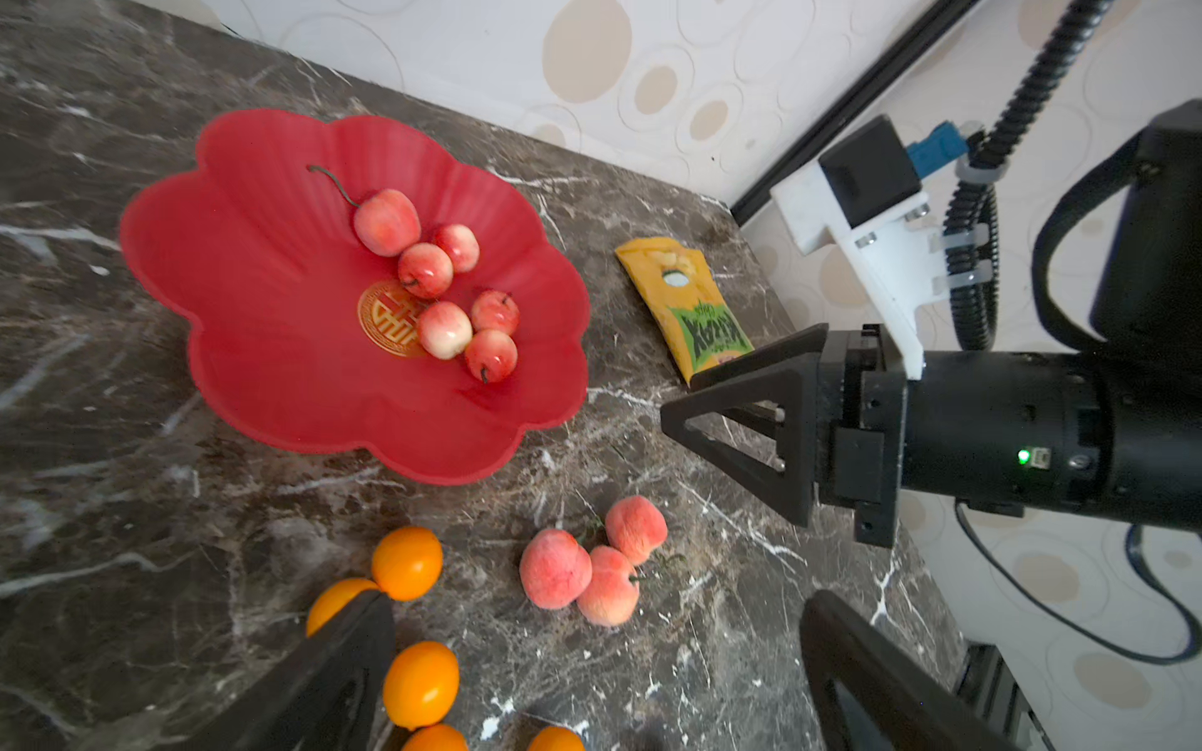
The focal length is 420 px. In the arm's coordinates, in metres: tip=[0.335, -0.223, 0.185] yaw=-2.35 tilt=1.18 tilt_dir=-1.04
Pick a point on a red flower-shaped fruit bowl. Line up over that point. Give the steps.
Red flower-shaped fruit bowl: at (240, 243)
Going straight down, the gripper lands at: (423, 661)
Error right in the picture ≈ -0.145 m
Error up in the picture ≈ 0.180 m
Picture right, in the arm's axes = (cos(yaw), sin(yaw)) = (cos(-2.35), sin(-2.35)) = (-0.703, -0.711)
Picture up, in the arm's axes = (-sin(yaw), cos(yaw)) = (0.711, -0.703)
Move = error right · picture right + error up · picture up = -0.145 · (-0.703, -0.711) + 0.180 · (0.711, -0.703) = (0.230, -0.023) m
New position = tip + move = (0.335, -0.223) + (0.230, -0.023) = (0.565, -0.246) m
Distance to move = √(0.230² + (-0.023)²) = 0.231 m
Lined up already (within 0.02 m)? 0.231 ≥ 0.02, so no
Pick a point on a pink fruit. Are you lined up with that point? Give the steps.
Pink fruit: at (557, 567)
Going straight down, the gripper lands at: (423, 661)
Error right in the picture ≈ 0.063 m
Error up in the picture ≈ 0.045 m
Picture right, in the arm's axes = (cos(yaw), sin(yaw)) = (cos(-2.35), sin(-2.35)) = (-0.703, -0.711)
Picture up, in the arm's axes = (-sin(yaw), cos(yaw)) = (0.711, -0.703)
Move = error right · picture right + error up · picture up = 0.063 · (-0.703, -0.711) + 0.045 · (0.711, -0.703) = (-0.012, -0.076) m
New position = tip + move = (0.335, -0.223) + (-0.012, -0.076) = (0.323, -0.299) m
Distance to move = √((-0.012)² + (-0.076)²) = 0.077 m
Lined up (within 0.02 m)? 0.077 ≥ 0.02, so no
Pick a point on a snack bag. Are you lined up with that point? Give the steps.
Snack bag: at (665, 267)
Going straight down, the gripper lands at: (423, 661)
Error right in the picture ≈ 0.190 m
Error up in the picture ≈ 0.376 m
Picture right, in the arm's axes = (cos(yaw), sin(yaw)) = (cos(-2.35), sin(-2.35)) = (-0.703, -0.711)
Picture up, in the arm's axes = (-sin(yaw), cos(yaw)) = (0.711, -0.703)
Move = error right · picture right + error up · picture up = 0.190 · (-0.703, -0.711) + 0.376 · (0.711, -0.703) = (0.134, -0.399) m
New position = tip + move = (0.335, -0.223) + (0.134, -0.399) = (0.469, -0.622) m
Distance to move = √(0.134² + (-0.399)²) = 0.421 m
Lined up (within 0.02 m)? 0.421 ≥ 0.02, so no
